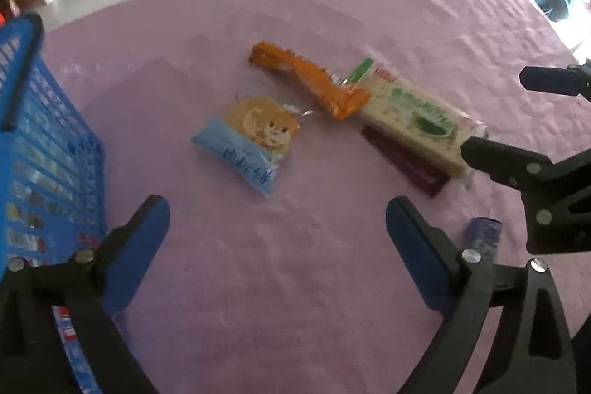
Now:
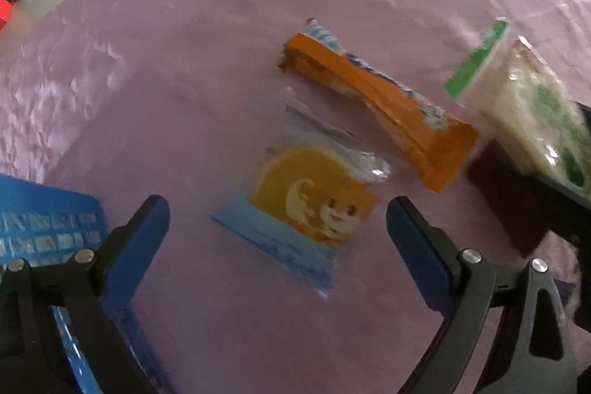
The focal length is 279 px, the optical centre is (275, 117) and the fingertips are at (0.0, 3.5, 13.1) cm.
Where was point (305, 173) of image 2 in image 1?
[255, 106]
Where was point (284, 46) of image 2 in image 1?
[253, 47]
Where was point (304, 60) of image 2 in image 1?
[263, 54]
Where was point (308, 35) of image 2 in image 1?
[267, 42]
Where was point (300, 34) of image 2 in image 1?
[263, 41]
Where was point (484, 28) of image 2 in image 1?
[386, 50]
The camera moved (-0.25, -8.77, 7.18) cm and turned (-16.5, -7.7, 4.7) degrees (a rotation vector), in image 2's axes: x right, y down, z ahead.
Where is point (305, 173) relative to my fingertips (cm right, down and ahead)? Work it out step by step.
In image 1: (255, 106)
Lens distortion: small
Without the rotation = (255, 106) rotated by (16.5, 7.7, -4.7) degrees = (288, 22)
Shift in y = 22 - 173 = -151 px
Pixels from centre = 22 - 117 = -95 px
Depth = (focal length · move down - pixels from centre · move ahead) / shift = (279 · (-8.77) - (-95) · 7.18) / (-151) = (-2446.83 - (-682.1)) / (-151) = -1764.73 / (-151) = 11.7 cm
Right of the camera = (x - centre x) · depth / focal length = (305 - 275) · 11.7 / 279 = 1.3 cm
Down from the camera = (y - centre y) · depth / focal length = (173 - 117) · 11.7 / 279 = 2.3 cm
From the fingertips = (right, down, depth) - fingertips = (1.3, 2.3, 11.7) - (0.0, 3.5, 13.1) = (1.3, -1.2, -1.4) cm
Is that point where the fingertips would close? maybe
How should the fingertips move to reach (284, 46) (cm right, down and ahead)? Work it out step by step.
In image 1: (253, 47)
Lens distortion: small
Without the rotation = (253, 47) rotated by (16.5, 7.7, -4.7) degrees = (280, -47)
Shift in y = -47 - 46 = -93 px
Pixels from centre = -47 - 117 = -164 px
Depth = (focal length · move down - pixels from centre · move ahead) / shift = (279 · (-8.77) - (-164) · 7.18) / (-93) = (-2446.83 - (-1177.52)) / (-93) = -1269.31 / (-93) = 13.6 cm
Right of the camera = (x - centre x) · depth / focal length = (284 - 275) · 13.6 / 279 = 0.4 cm
Down from the camera = (y - centre y) · depth / focal length = (46 - 117) · 13.6 / 279 = -3.5 cm
From the fingertips = (right, down, depth) - fingertips = (0.4, -3.5, 13.6) - (0.0, 3.5, 13.1) = (0.4, -7.0, 0.5) cm
Is that point where the fingertips would close? no
